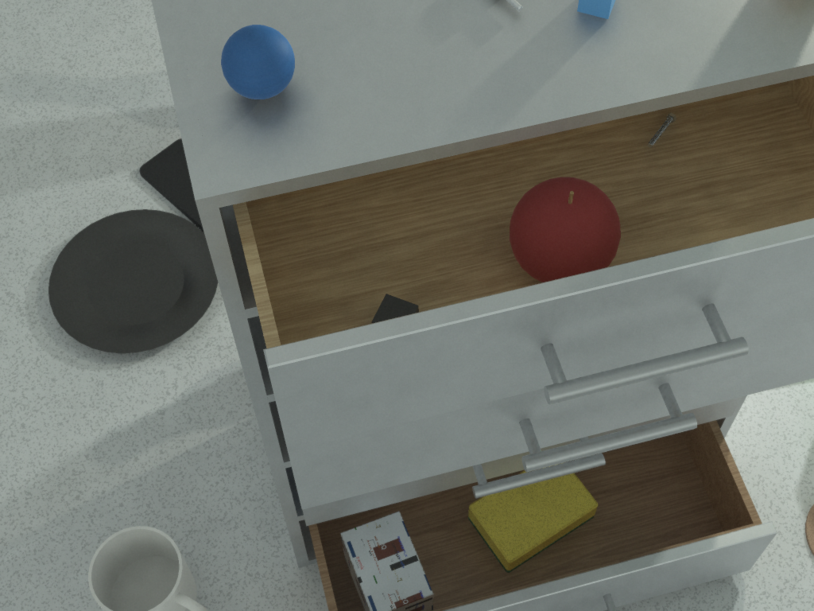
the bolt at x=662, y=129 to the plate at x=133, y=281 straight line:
75.6 cm
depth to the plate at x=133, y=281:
139.3 cm
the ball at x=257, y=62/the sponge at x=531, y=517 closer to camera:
The ball
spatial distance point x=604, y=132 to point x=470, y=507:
48.9 cm
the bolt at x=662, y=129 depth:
83.7 cm
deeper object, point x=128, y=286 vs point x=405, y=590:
Point x=128, y=286
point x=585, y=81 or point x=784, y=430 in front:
Point x=585, y=81
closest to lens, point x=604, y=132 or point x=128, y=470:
Point x=604, y=132
